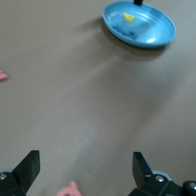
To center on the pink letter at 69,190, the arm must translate left.
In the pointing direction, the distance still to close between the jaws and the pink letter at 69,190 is 2.7 centimetres.
